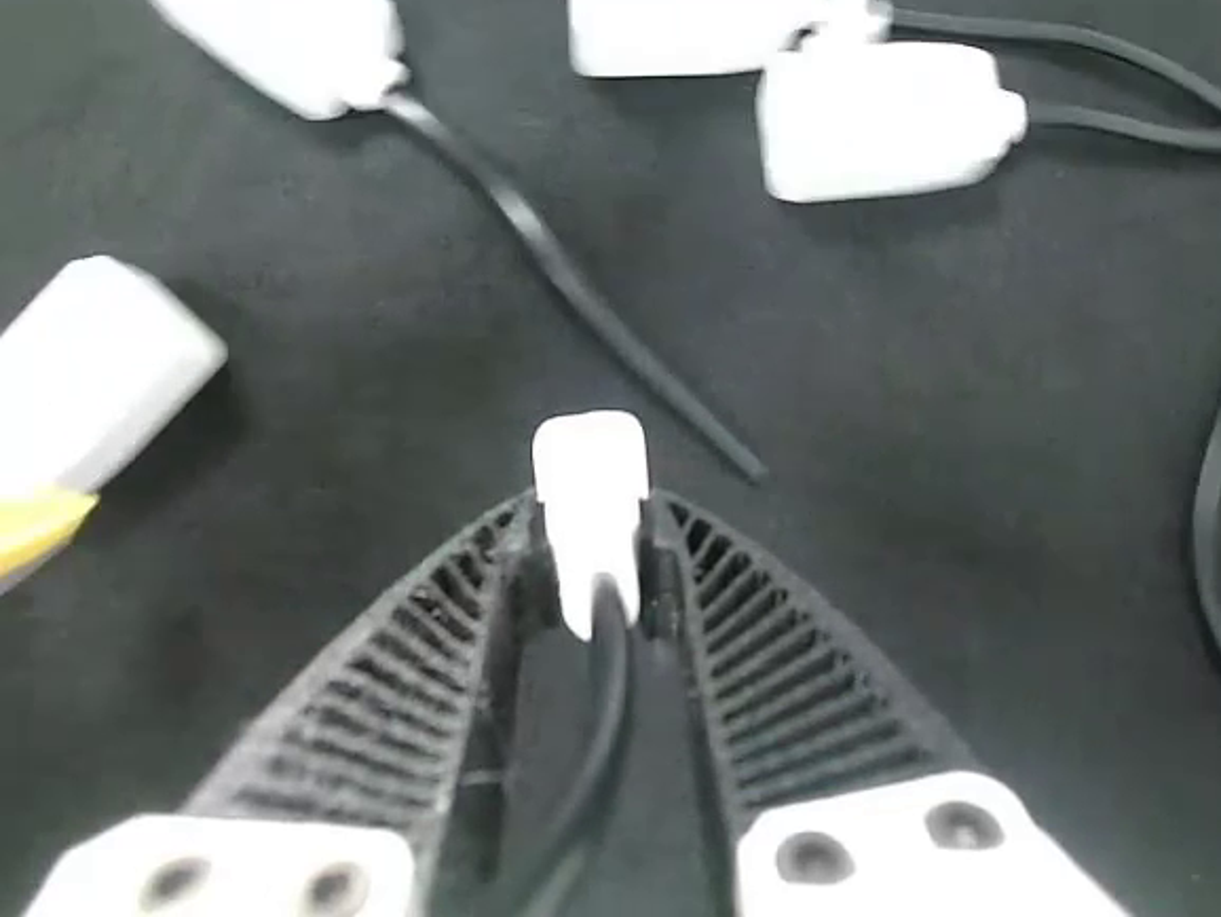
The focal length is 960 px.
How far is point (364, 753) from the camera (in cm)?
8.5
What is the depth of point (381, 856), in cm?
7.3
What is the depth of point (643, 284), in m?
0.227
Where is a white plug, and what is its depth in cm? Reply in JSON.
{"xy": [586, 478], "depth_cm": 13.2}
